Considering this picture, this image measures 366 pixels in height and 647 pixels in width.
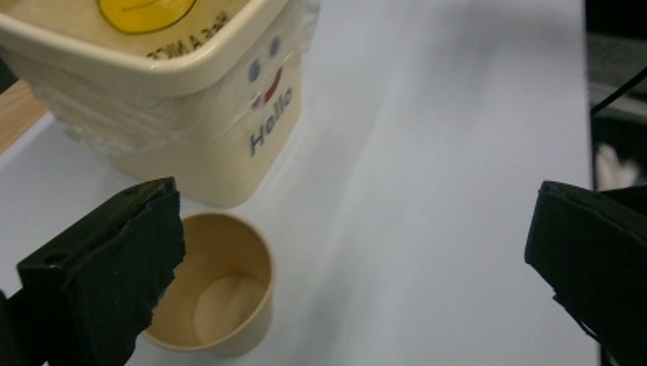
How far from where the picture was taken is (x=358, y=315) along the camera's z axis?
0.812ft

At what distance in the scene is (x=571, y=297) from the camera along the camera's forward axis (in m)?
0.079

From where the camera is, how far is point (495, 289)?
0.257m

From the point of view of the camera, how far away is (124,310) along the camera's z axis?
6.8 centimetres

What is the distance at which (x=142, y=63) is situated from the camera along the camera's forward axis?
0.550 feet

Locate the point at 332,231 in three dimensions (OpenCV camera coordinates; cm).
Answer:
(0.7, 3.8, 28.2)

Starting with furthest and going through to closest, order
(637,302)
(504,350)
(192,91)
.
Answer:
(504,350) > (192,91) > (637,302)

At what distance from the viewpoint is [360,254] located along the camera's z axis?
272 millimetres

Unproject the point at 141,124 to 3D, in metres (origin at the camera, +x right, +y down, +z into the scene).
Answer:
(-0.110, -0.035, 0.214)

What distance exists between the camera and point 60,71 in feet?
0.637

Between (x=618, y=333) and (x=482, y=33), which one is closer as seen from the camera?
(x=618, y=333)

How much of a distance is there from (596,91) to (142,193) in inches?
63.53

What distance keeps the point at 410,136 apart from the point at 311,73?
0.130 metres

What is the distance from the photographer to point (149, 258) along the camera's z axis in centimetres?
7.7

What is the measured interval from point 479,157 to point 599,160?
0.136 metres

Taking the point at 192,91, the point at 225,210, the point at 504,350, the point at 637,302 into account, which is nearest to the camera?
the point at 637,302

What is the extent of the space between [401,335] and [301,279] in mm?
79

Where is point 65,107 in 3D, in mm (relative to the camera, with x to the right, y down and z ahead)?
(-167, -49, 228)

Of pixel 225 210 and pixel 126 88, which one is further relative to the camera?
pixel 225 210

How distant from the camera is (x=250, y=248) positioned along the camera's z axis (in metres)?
0.220

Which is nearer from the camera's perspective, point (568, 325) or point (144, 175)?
point (568, 325)

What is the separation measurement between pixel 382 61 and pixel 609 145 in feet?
0.813

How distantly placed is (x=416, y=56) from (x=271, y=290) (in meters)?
0.319
